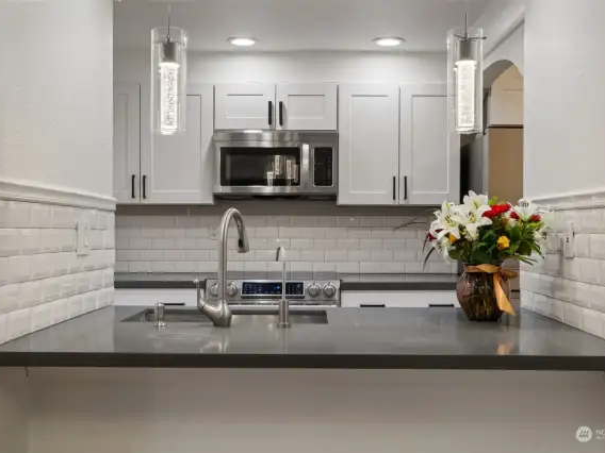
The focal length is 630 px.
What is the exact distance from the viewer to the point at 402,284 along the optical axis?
377 cm

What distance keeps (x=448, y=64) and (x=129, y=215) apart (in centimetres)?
295

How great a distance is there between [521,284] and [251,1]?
199cm

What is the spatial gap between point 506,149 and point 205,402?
104 inches

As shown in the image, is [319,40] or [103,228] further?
[319,40]

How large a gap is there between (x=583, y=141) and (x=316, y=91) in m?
2.51

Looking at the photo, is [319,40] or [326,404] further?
[319,40]

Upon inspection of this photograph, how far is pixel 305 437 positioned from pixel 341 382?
0.19 meters

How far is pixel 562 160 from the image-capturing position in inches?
80.2

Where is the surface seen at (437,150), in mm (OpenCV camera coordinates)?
(896, -506, 4156)

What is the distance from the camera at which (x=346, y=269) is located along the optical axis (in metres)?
4.50

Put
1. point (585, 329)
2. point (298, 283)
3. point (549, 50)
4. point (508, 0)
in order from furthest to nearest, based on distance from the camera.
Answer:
point (298, 283) > point (508, 0) > point (549, 50) > point (585, 329)

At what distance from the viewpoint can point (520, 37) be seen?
329cm

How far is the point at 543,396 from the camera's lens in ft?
5.62

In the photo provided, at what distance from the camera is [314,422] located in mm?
1739

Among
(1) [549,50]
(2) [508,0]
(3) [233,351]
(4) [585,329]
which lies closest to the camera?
(3) [233,351]

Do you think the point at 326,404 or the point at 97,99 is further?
the point at 97,99

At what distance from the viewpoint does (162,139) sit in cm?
417

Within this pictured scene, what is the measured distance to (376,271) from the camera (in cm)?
449

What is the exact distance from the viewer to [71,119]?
2.09m

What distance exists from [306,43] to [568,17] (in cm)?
228

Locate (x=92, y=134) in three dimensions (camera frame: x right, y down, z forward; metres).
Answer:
(-0.76, -0.33, 2.29)

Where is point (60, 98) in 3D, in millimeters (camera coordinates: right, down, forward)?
(-760, -403, 1983)
